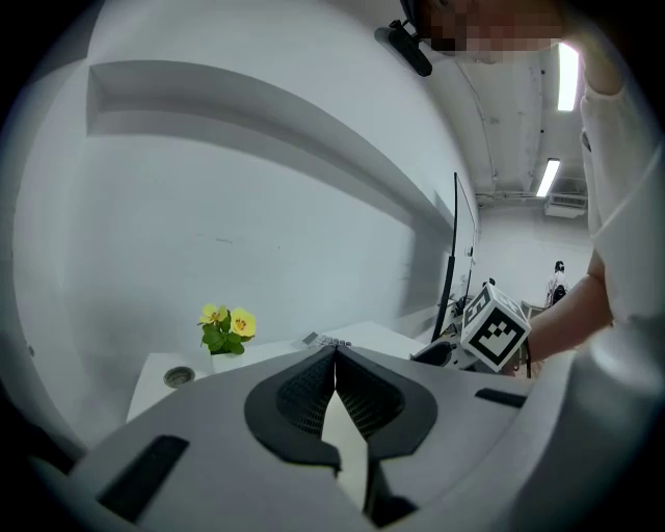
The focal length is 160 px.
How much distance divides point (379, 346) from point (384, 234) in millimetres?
597

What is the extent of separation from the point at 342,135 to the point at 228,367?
75.8cm

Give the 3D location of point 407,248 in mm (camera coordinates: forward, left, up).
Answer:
(1028, -526, 122)

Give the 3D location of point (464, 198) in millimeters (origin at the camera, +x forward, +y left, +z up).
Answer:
(994, -1079, 549)

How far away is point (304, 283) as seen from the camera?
1.948 ft

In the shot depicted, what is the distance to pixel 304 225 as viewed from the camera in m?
0.563

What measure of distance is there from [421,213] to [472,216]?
845mm

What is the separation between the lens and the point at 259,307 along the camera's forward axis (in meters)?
0.498

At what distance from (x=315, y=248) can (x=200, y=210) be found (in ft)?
1.341

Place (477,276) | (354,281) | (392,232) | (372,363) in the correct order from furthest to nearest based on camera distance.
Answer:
1. (477,276)
2. (392,232)
3. (354,281)
4. (372,363)

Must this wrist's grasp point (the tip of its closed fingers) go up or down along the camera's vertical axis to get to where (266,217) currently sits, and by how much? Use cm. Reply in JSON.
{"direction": "up", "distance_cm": 21.3}

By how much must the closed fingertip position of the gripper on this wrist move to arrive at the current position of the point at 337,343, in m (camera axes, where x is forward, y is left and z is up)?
(0.321, -0.006, -0.173)

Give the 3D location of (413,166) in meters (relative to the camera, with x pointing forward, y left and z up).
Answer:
(0.699, -0.429, 0.531)

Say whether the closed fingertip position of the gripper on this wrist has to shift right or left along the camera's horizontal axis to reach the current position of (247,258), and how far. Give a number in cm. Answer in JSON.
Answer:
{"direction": "left", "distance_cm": 27.5}

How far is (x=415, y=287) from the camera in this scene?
1.179m

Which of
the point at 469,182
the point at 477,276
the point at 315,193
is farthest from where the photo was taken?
the point at 477,276

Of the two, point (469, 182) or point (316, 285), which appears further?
point (469, 182)

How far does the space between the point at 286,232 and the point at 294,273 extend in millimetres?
153

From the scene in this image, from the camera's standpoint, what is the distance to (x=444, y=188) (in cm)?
104.6

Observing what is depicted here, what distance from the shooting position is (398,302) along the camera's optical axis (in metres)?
1.048

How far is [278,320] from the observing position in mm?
546

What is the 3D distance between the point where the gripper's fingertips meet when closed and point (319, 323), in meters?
0.587

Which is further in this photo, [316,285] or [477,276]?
[477,276]

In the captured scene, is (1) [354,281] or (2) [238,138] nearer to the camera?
(2) [238,138]

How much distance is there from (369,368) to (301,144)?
26.88 inches

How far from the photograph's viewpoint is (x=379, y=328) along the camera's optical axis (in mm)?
630

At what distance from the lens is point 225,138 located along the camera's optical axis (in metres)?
0.353
